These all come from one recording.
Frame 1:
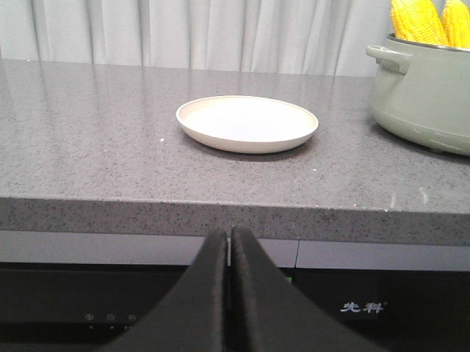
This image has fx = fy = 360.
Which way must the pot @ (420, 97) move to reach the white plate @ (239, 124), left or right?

left

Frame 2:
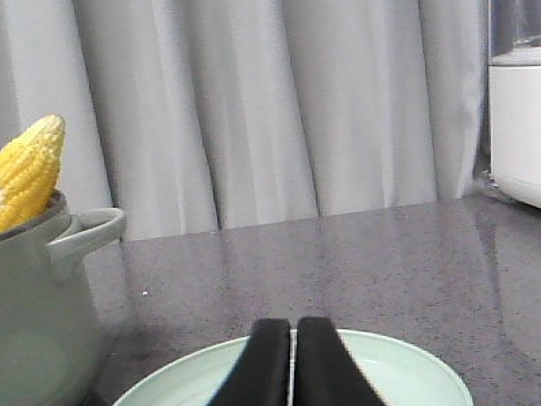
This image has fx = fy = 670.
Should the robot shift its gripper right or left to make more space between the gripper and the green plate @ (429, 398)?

left

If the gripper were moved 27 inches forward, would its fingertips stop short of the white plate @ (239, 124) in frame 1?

no

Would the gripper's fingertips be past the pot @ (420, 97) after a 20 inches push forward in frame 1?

yes

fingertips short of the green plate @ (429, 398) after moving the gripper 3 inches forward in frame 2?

yes

